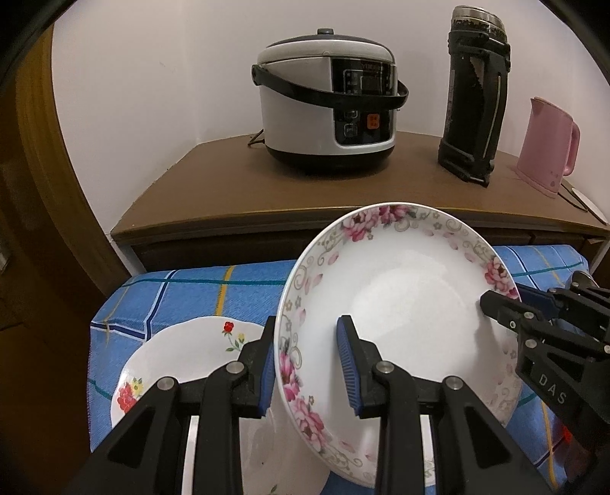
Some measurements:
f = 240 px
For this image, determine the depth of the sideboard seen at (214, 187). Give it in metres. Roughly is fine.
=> ~0.32 metres
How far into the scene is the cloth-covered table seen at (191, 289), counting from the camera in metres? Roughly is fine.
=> ~0.23 metres
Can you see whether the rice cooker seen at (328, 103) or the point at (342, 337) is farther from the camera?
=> the rice cooker seen at (328, 103)
